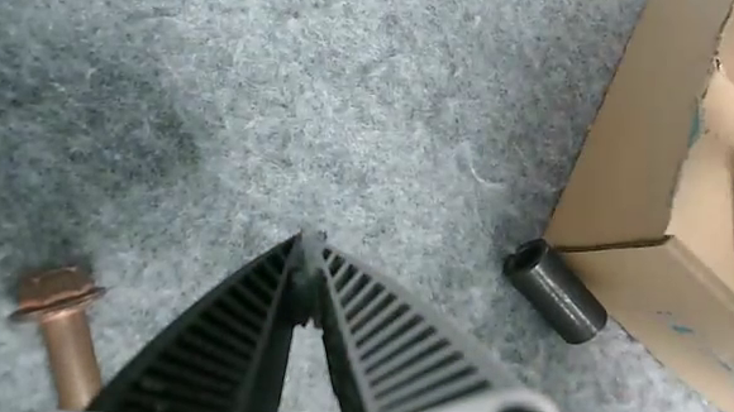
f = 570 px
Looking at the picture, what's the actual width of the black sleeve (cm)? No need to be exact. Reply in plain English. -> Best guess: 2 centimetres.
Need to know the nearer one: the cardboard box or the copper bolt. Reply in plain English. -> The copper bolt.
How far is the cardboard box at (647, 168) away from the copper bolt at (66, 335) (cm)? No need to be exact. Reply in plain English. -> ~17 centimetres
